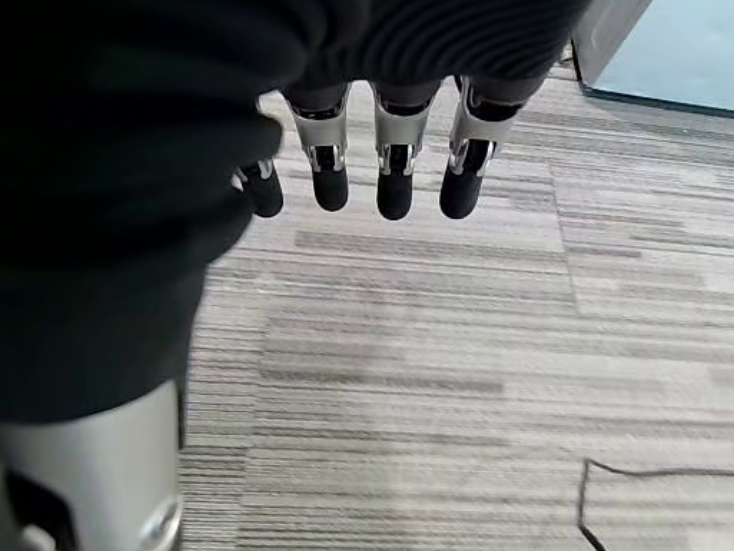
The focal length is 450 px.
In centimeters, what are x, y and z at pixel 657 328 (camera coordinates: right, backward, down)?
(42.9, -67.2, 7.8)

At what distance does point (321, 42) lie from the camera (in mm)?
70

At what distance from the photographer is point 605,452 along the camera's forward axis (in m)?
0.580

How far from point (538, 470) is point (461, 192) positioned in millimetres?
507

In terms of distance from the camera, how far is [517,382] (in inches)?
23.84

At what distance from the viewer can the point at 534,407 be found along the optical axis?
1.948 feet

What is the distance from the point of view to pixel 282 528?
493 mm

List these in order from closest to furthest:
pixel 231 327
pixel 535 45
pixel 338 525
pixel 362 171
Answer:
pixel 535 45
pixel 338 525
pixel 231 327
pixel 362 171

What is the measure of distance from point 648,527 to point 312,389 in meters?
0.440

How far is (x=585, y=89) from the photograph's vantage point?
0.875 metres

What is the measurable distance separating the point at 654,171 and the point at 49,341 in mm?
955

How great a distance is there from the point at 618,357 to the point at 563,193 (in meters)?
0.280

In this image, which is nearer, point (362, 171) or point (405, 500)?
point (405, 500)

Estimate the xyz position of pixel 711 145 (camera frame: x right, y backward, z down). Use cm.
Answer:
(64.6, -85.5, -24.4)

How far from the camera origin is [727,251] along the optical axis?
753mm

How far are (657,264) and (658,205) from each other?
0.393 feet

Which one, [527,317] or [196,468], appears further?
[527,317]

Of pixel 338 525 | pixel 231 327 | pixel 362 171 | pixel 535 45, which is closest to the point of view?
pixel 535 45

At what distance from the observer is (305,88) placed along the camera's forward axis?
0.105m

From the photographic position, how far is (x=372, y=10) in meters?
0.069

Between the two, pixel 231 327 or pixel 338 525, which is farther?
pixel 231 327

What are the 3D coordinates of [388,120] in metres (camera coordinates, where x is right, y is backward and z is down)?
(0.007, -0.146, -0.050)

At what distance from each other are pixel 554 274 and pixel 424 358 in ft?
0.829
